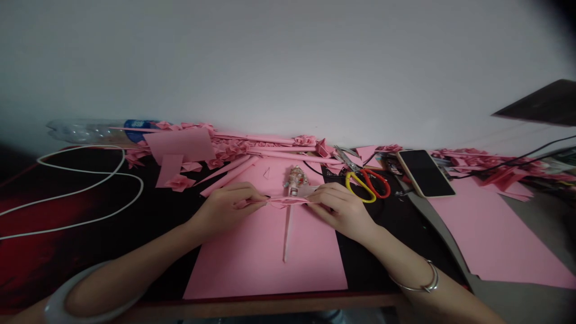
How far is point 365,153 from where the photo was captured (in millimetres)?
416

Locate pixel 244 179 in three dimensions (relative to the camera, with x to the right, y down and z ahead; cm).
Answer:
(-9.3, 4.8, 30.3)

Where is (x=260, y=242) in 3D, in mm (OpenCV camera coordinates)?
(-45, 172, 230)

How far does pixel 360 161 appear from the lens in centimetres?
39.8

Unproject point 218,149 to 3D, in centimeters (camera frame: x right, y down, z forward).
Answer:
(-14.5, -3.5, 29.8)

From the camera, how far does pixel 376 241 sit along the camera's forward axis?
0.201m

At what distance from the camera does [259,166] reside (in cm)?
33.3

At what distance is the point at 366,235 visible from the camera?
0.199 metres

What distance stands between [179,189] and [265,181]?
16.0cm

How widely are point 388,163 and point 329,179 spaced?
0.206 m

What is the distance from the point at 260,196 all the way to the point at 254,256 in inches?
4.69

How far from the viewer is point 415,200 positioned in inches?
13.32

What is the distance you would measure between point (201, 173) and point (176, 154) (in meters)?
0.069

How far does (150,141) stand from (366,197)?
483 mm

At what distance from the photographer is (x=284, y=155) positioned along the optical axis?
370mm

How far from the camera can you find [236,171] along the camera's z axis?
0.310m

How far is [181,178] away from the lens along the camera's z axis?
268 mm
